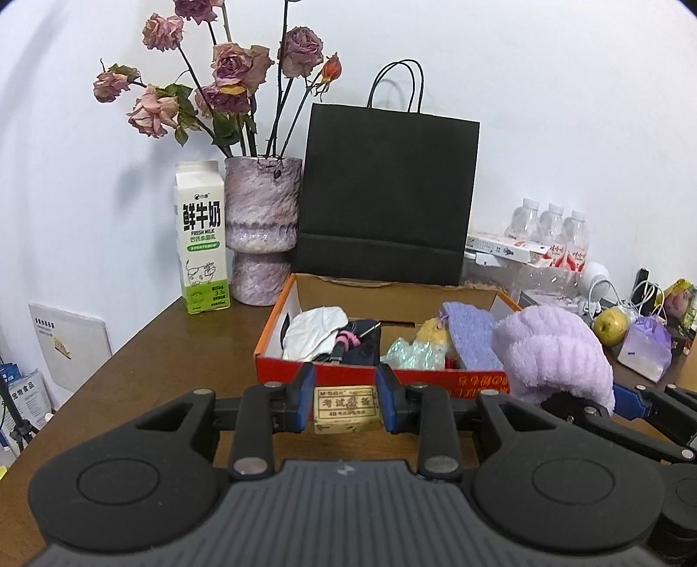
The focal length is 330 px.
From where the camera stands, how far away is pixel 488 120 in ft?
1.628

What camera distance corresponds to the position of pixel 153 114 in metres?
0.314

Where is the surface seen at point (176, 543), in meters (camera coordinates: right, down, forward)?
(-0.027, 0.040, 0.034)

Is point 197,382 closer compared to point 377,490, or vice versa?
point 377,490

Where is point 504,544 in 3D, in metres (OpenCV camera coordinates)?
(0.025, 0.040, 0.035)

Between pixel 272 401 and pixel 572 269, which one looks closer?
pixel 272 401

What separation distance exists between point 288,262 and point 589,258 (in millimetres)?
633

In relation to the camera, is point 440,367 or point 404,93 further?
point 404,93

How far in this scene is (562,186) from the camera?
524 mm

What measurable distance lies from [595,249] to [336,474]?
29.82 inches

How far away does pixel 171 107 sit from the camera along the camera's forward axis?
1.082ft

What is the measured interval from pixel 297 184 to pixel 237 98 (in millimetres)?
171

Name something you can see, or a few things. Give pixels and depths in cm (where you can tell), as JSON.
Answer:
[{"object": "white cloth", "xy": [314, 332], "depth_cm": 36.0}, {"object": "milk carton", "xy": [203, 240], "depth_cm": 44.6}, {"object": "black paper bag", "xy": [384, 192], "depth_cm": 45.6}, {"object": "pink clip", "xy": [349, 340], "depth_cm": 34.0}, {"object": "red-orange cardboard box", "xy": [314, 375]}, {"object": "yellow plush toy", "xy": [431, 336]}]

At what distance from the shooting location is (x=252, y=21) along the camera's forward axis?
17.49 inches

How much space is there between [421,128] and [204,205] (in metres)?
0.333

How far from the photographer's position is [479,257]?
0.472 metres

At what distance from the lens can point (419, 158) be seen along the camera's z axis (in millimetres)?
433

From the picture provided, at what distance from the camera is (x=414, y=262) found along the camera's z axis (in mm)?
482
